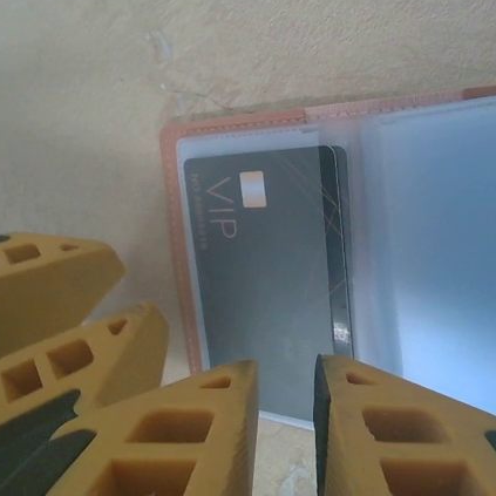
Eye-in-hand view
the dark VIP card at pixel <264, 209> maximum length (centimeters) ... 8.5
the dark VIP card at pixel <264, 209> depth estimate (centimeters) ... 14.1
